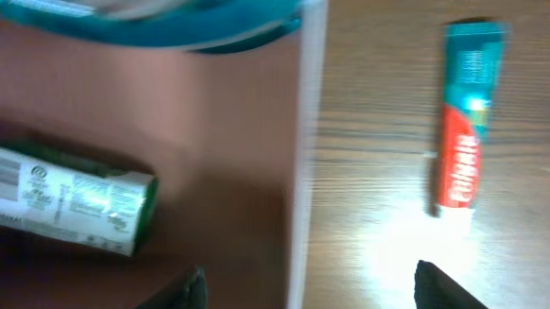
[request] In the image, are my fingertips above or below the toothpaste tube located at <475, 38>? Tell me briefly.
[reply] The fingertips appear below the toothpaste tube located at <475, 38> in the image.
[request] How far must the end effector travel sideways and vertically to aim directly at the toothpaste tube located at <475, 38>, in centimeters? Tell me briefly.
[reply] Approximately 11.1 centimeters right and 6.7 centimeters up.
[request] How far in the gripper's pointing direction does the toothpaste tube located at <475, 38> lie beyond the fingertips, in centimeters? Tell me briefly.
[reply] 13.9 centimeters along the approach axis.
